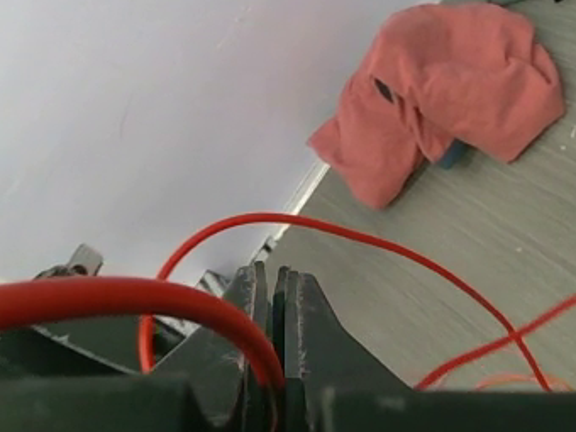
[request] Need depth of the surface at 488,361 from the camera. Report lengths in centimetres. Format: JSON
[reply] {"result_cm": 58.2}
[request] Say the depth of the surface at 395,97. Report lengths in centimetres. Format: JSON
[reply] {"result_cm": 62.8}
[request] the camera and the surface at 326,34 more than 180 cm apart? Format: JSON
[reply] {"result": false}
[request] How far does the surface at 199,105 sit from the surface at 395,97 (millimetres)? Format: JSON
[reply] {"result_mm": 241}
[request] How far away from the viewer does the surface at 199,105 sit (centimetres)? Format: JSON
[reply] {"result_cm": 75.6}
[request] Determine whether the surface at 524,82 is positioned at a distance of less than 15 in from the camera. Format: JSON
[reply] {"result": false}
